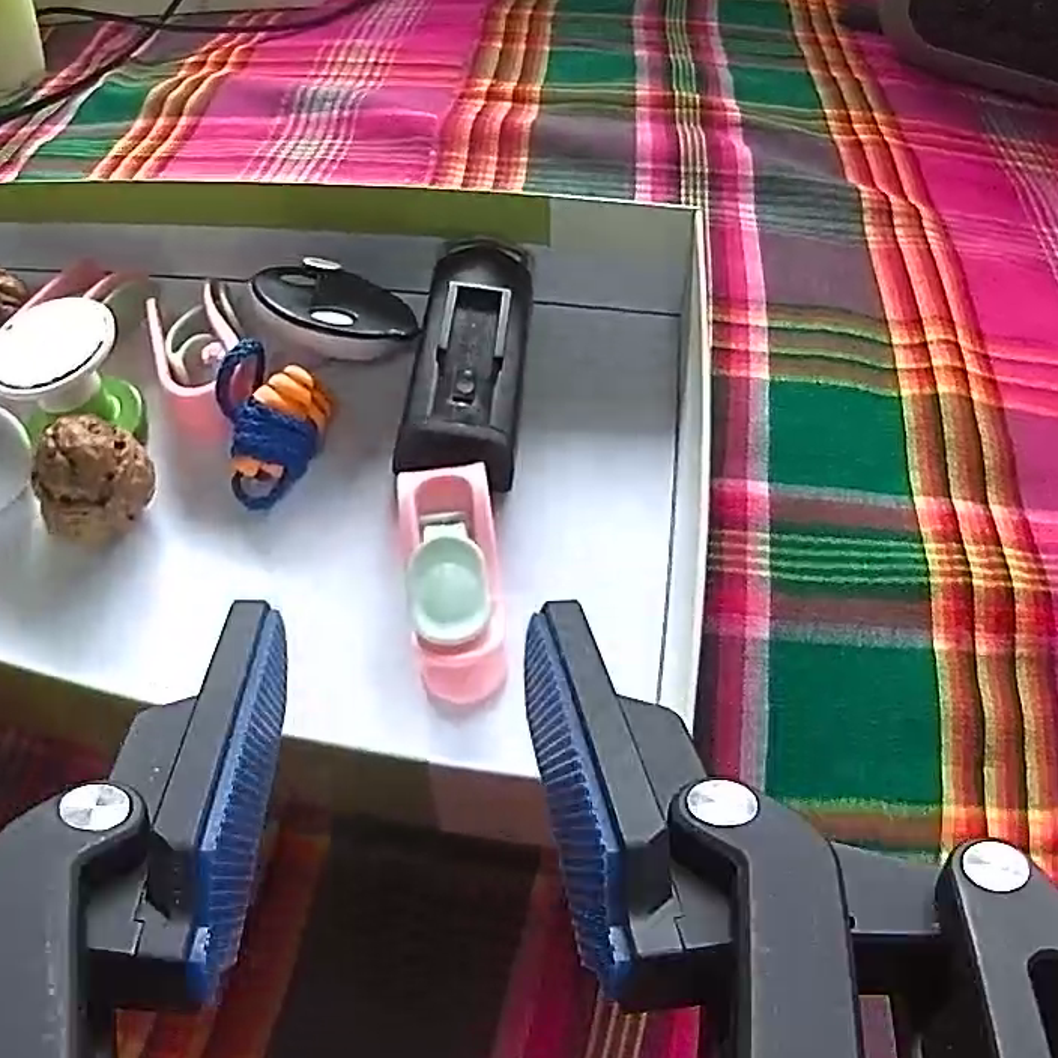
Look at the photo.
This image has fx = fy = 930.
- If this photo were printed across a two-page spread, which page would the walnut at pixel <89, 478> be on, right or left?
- left
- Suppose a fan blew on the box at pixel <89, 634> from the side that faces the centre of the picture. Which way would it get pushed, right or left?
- left
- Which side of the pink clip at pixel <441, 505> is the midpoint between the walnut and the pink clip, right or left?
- left
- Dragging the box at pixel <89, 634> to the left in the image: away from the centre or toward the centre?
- away from the centre
